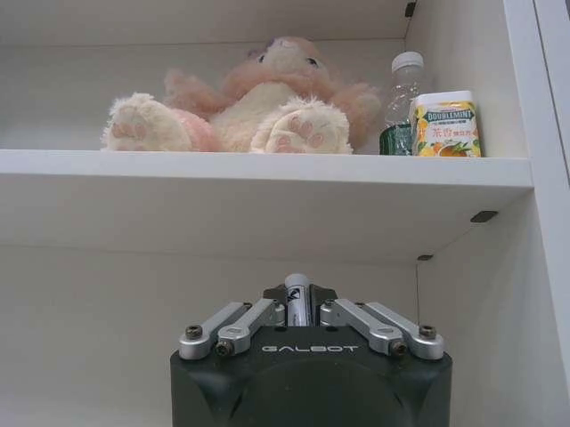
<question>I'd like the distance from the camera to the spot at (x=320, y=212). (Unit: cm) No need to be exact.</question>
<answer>25</answer>
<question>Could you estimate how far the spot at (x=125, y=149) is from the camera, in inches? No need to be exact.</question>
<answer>10</answer>
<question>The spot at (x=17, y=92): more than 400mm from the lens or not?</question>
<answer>Yes.</answer>
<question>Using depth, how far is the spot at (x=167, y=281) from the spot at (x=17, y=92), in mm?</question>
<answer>420</answer>
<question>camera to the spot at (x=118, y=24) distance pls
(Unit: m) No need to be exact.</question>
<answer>0.53</answer>
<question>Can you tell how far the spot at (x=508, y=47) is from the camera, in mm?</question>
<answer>223</answer>
